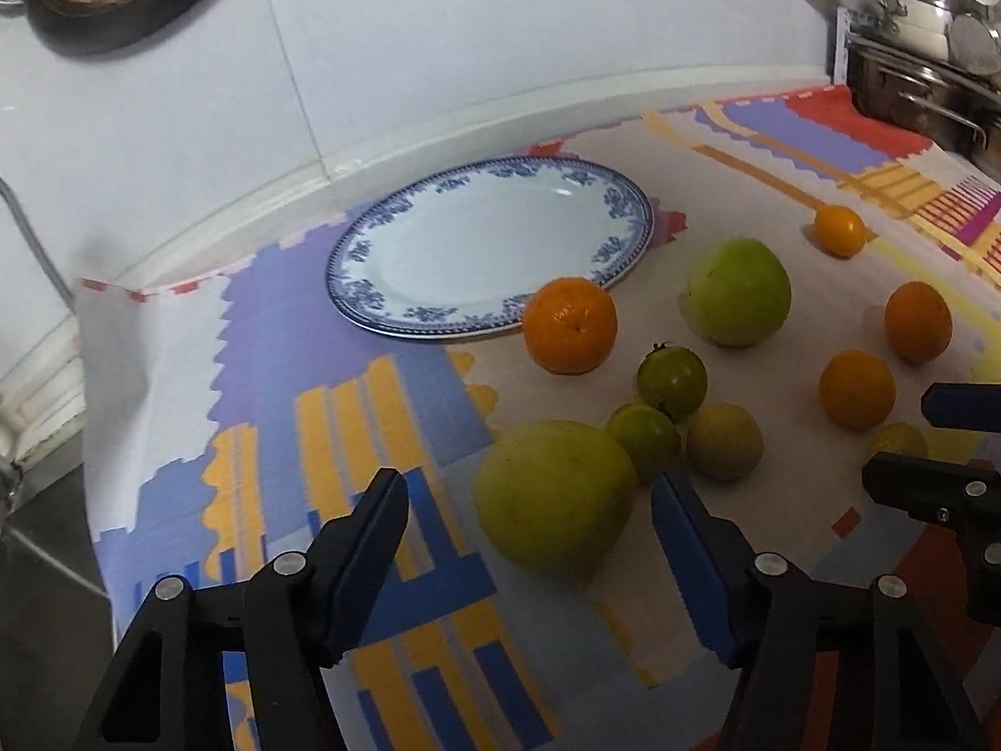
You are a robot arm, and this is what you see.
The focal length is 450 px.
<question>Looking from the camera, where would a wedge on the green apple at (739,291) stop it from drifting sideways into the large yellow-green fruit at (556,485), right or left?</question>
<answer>left</answer>
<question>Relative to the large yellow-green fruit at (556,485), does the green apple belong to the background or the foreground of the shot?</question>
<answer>the background</answer>
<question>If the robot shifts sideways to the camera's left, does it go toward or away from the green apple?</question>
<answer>away from</answer>
